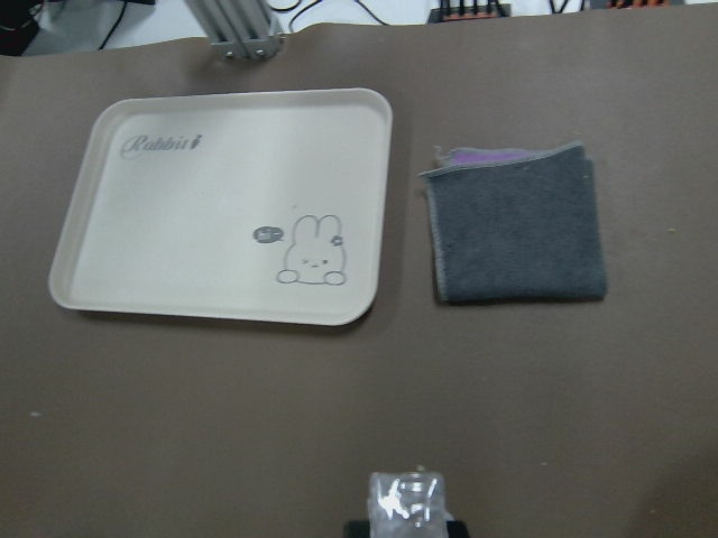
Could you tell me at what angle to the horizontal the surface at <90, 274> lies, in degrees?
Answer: 0 deg
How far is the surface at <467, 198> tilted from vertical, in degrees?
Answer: 86 deg
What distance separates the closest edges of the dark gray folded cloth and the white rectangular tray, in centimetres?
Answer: 3 cm
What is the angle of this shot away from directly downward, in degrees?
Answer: 24 deg
